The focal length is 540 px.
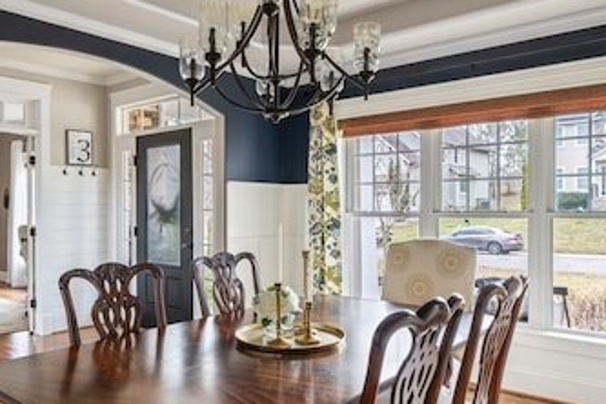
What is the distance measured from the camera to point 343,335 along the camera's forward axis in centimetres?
225

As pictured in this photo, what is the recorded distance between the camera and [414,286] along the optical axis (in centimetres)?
326

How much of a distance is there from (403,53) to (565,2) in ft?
3.99

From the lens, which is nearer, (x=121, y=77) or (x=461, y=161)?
(x=461, y=161)

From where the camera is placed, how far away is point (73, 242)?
570 centimetres

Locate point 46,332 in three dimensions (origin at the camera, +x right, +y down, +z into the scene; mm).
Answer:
(-2619, 1327, 5381)

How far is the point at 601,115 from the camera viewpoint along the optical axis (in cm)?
360

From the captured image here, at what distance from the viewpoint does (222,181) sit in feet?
15.0

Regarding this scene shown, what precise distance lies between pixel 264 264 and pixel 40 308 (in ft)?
7.85

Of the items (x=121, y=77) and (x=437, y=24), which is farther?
(x=121, y=77)

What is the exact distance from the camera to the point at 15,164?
26.8ft

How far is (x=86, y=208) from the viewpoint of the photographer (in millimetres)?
5844

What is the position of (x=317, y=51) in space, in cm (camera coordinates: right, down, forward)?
(5, -57, 211)

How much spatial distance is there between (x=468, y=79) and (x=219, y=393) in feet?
10.4

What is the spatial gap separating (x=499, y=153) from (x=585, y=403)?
5.69 feet

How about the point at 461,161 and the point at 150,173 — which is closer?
the point at 461,161

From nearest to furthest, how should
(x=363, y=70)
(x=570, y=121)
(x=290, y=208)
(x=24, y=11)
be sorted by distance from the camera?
(x=363, y=70) → (x=24, y=11) → (x=570, y=121) → (x=290, y=208)

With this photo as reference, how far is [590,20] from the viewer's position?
11.4 feet

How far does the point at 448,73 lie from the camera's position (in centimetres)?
412

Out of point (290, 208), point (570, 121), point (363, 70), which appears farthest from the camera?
point (290, 208)

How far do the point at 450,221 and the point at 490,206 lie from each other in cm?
32

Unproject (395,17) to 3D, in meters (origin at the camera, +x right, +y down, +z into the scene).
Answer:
(0.64, -1.28, 3.87)

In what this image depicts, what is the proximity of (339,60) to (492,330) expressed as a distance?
1.48m
